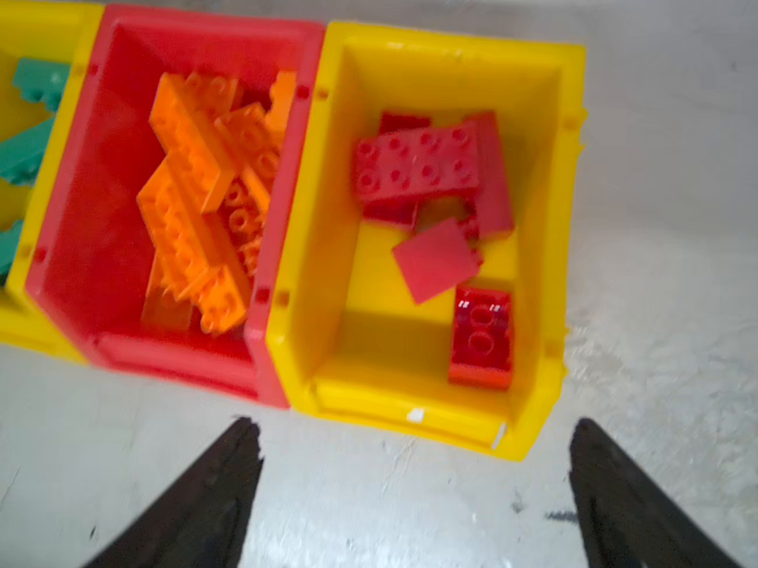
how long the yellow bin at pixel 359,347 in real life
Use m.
0.179 m
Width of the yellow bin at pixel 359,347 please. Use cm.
11.7 cm
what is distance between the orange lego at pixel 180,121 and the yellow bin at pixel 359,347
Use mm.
151 mm
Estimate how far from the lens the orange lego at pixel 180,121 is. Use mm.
207 mm
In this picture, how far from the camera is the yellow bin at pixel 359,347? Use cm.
23.4 cm
